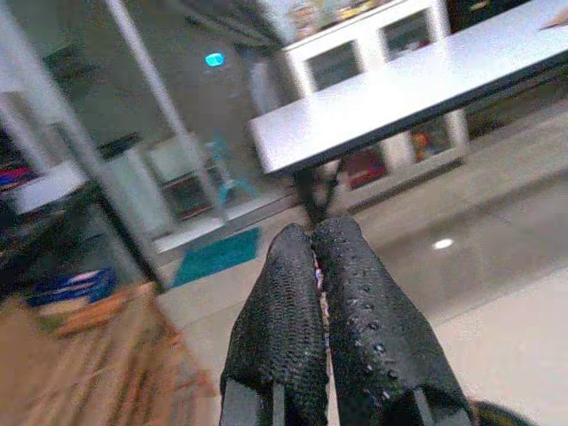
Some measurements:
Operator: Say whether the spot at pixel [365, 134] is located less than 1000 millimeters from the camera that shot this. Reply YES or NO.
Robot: YES.
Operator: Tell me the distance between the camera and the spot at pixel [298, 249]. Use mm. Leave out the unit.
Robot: 81
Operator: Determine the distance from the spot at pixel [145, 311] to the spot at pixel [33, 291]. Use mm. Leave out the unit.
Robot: 447
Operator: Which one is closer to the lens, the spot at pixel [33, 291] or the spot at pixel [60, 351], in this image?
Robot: spot at pixel [60, 351]
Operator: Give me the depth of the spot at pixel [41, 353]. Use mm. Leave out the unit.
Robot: 861
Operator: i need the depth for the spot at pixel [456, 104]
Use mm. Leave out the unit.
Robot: 639
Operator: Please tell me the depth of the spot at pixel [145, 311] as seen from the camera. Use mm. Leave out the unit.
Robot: 872
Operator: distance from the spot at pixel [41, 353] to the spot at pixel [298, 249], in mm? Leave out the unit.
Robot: 1038
